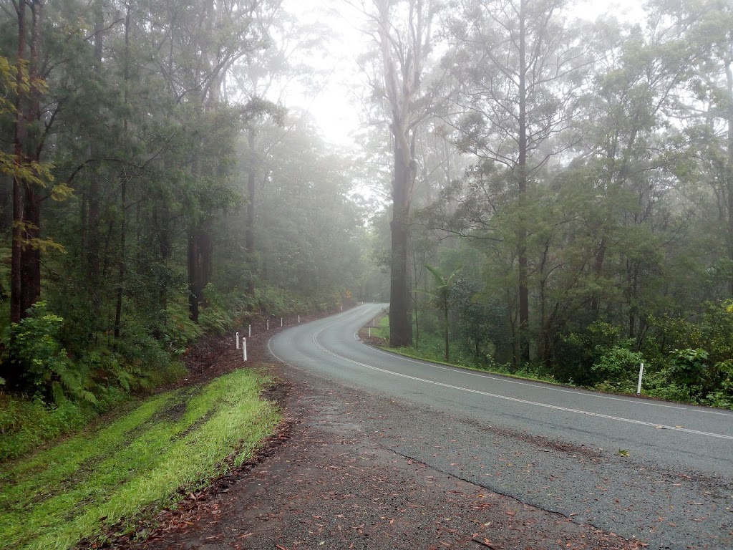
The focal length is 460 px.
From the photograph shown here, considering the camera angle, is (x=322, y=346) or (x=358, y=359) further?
(x=322, y=346)

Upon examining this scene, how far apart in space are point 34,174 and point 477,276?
1844cm

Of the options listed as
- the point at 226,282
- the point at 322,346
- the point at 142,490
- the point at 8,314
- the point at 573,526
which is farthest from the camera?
the point at 226,282

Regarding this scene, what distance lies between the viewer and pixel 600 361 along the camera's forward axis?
15227mm

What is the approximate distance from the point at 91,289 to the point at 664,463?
13707mm

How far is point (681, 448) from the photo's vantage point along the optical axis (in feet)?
19.5

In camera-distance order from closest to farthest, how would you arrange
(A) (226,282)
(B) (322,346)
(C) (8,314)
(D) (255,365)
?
1. (C) (8,314)
2. (D) (255,365)
3. (B) (322,346)
4. (A) (226,282)

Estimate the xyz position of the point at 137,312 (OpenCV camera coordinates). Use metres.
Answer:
(-7.48, 1.23, 14.90)

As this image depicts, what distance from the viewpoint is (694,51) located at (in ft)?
58.5

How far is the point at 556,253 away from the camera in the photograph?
58.6 ft

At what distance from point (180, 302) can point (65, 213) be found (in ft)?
22.2

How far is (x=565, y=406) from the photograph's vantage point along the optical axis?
28.6 ft

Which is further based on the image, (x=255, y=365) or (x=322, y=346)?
(x=322, y=346)

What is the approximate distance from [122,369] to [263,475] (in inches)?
398

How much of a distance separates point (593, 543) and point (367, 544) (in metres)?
1.78

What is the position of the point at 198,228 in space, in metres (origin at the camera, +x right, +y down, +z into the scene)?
(-6.97, -1.92, 18.92)

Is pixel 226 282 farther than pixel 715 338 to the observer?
Yes

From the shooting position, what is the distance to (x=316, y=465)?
212 inches

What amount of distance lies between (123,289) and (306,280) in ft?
96.8

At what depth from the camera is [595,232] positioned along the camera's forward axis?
16.8m

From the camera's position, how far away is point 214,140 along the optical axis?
1792 cm

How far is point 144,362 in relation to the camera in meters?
14.5

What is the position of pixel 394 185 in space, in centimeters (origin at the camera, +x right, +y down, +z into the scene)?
(142, -459, 2347)
